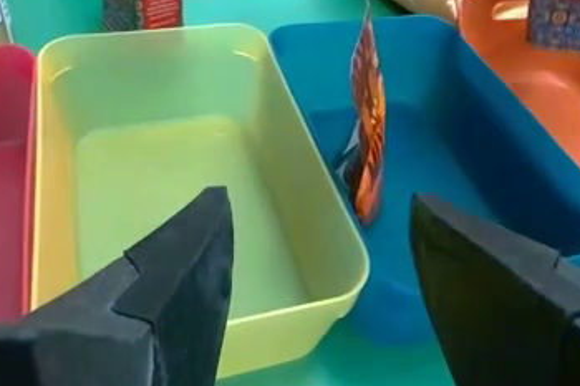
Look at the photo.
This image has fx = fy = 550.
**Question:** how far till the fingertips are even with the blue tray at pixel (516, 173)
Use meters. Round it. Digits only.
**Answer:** 0.18

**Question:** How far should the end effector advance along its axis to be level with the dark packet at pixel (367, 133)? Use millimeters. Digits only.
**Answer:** 112

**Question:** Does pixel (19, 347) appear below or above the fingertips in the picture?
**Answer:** below

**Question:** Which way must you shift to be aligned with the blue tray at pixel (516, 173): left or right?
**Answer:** right

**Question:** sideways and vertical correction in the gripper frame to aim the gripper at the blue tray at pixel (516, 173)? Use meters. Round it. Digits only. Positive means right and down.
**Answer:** [+0.13, +0.08]

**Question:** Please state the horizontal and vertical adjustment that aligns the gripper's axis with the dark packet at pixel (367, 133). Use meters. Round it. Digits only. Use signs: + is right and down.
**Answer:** [+0.03, +0.03]

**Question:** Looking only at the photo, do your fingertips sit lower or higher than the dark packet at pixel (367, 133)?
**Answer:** lower

